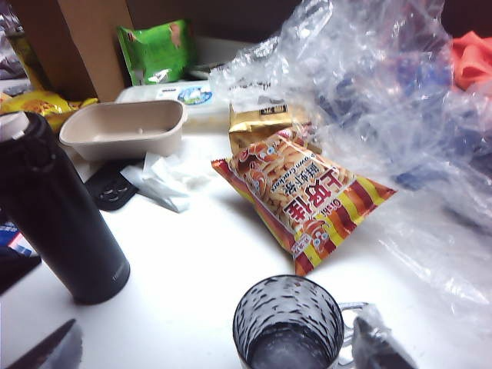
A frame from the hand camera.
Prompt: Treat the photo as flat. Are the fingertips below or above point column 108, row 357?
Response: In the photo, the fingertips are above point column 108, row 357.

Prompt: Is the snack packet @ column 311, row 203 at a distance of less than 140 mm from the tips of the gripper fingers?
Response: no

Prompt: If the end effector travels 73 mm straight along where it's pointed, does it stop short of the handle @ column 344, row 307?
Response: yes

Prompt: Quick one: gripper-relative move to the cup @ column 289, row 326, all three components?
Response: The fingertips need to go 41 mm right, 191 mm down and 139 mm forward.

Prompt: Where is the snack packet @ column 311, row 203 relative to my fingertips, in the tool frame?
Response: The fingertips will meet the snack packet @ column 311, row 203 after a gripper-frame move of 70 mm right, 134 mm down and 250 mm forward.

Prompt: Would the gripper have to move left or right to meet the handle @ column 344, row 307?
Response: right

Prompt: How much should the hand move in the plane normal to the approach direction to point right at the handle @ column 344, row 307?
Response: In gripper coordinates, pointing the fingers straight at the handle @ column 344, row 307 calls for a shift of 75 mm right and 130 mm down.

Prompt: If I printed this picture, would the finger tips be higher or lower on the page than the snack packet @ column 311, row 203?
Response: The finger tips are lower in the picture.

